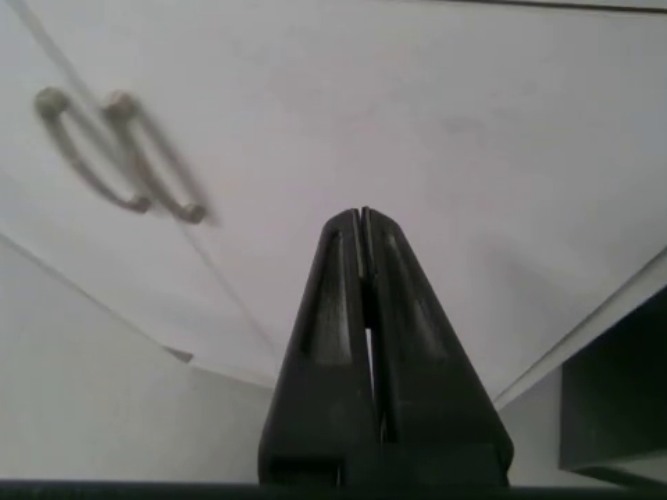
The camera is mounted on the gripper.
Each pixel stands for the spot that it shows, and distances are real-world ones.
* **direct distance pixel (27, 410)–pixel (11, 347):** 162 millimetres
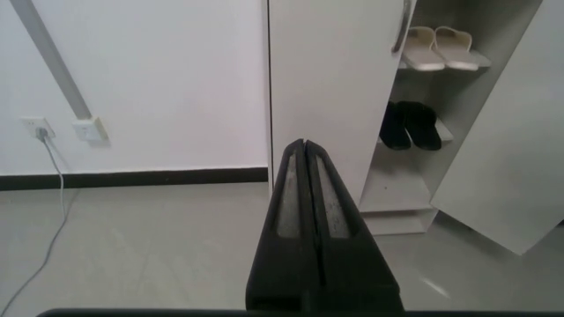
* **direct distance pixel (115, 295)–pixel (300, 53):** 823 millimetres
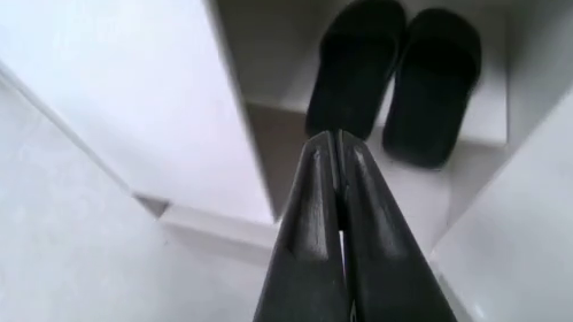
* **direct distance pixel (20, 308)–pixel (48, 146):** 388 millimetres
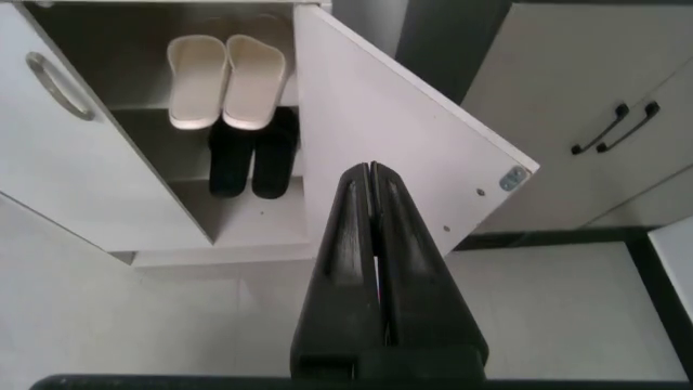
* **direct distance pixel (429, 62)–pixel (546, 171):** 317 millimetres
